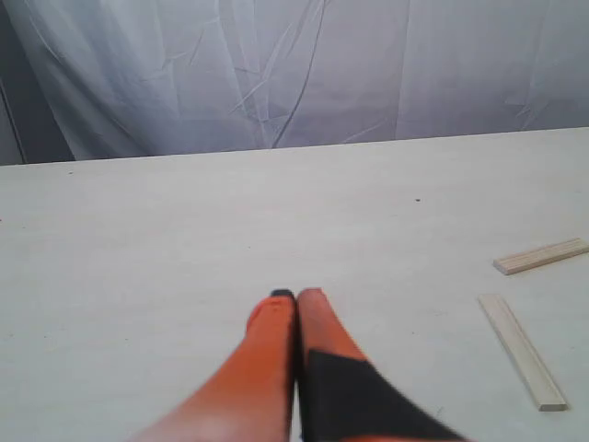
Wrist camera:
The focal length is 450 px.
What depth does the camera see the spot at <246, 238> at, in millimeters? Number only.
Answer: 485
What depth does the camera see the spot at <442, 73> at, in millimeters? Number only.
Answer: 812
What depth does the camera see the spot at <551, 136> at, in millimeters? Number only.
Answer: 753
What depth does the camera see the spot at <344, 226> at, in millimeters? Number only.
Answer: 506
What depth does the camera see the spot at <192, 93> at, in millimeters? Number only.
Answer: 784
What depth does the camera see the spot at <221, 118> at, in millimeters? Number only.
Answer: 812
